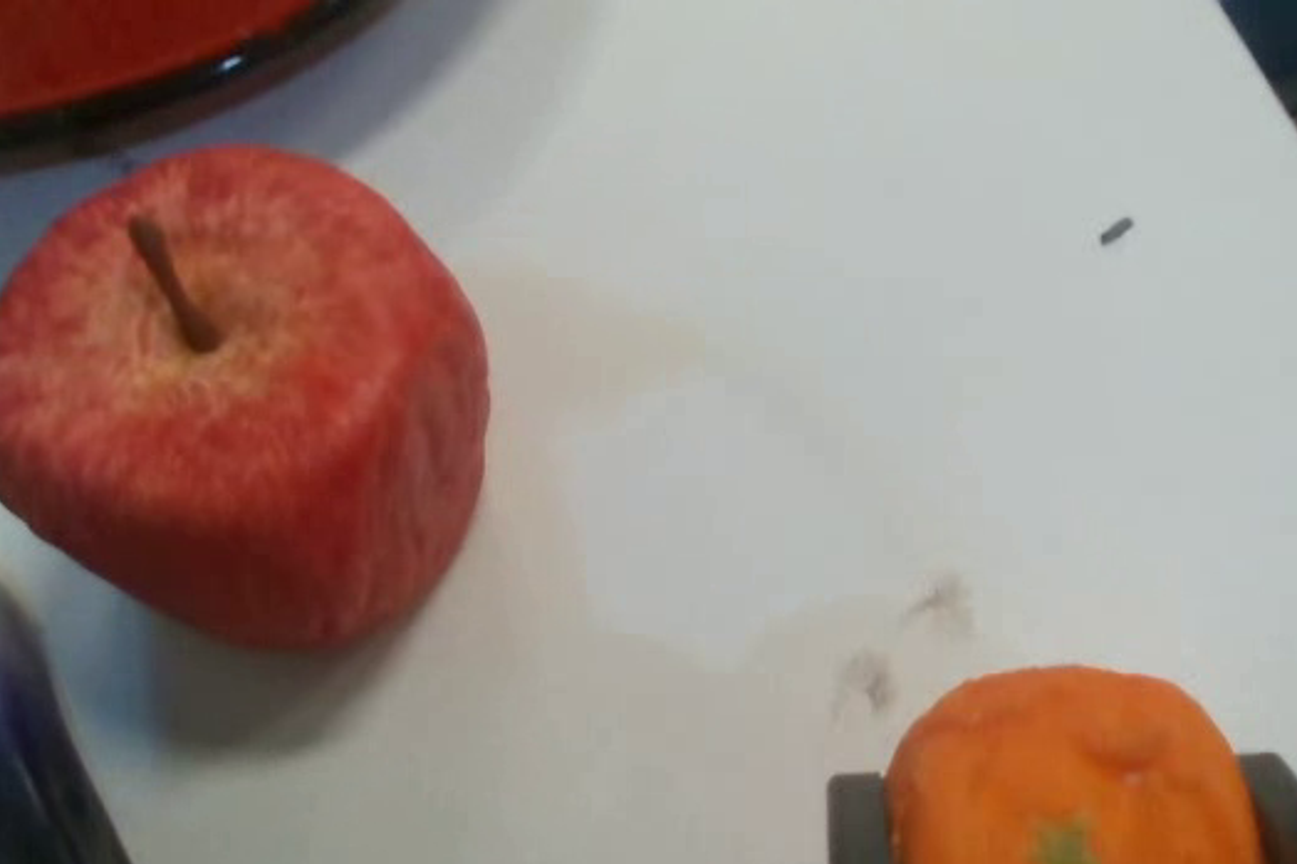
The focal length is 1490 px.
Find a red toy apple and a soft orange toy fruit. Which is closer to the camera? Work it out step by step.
Red toy apple: pixel (238, 384), depth ≈ 21.0 cm
Soft orange toy fruit: pixel (1080, 857), depth ≈ 15.8 cm
Depths: 15.8 < 21.0
Closer: soft orange toy fruit
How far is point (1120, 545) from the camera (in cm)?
27.0
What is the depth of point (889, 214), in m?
0.296
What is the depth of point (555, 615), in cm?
26.2
